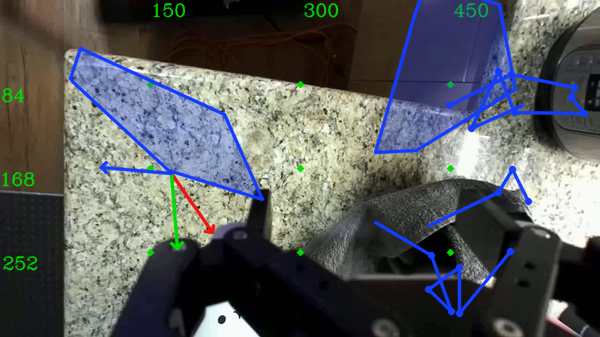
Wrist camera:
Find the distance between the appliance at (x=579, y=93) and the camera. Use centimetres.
43.3 cm
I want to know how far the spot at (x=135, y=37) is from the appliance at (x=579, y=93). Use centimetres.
120.5 cm
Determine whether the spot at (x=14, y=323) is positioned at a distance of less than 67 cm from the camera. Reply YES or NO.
NO
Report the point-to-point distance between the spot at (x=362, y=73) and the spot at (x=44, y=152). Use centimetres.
111.0 cm
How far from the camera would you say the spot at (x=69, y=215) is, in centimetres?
43.2 cm
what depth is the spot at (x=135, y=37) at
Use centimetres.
114.8 cm
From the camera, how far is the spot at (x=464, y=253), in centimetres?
40.0 cm
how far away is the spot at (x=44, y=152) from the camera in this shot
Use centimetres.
117.3 cm
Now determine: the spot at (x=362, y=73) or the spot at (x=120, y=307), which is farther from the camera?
The spot at (x=362, y=73)
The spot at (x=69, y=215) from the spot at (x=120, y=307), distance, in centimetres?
14.6 cm
